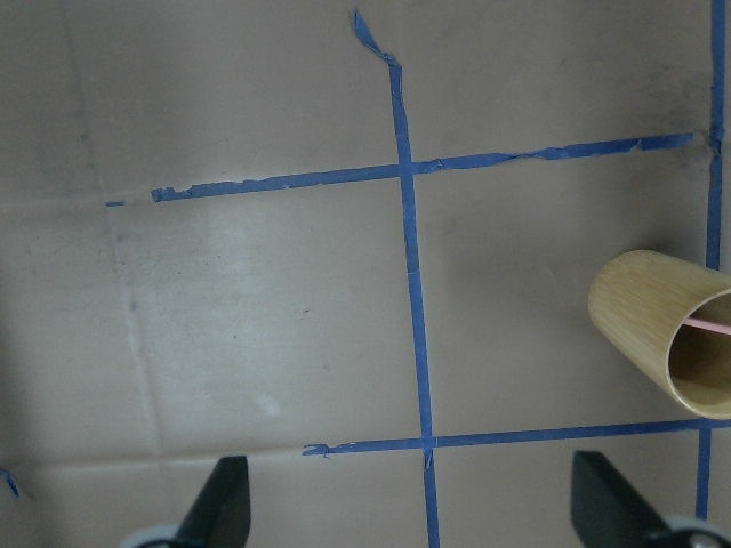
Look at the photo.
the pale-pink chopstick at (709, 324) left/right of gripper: Right.
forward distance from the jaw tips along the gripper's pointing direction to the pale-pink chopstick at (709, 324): 187 mm.
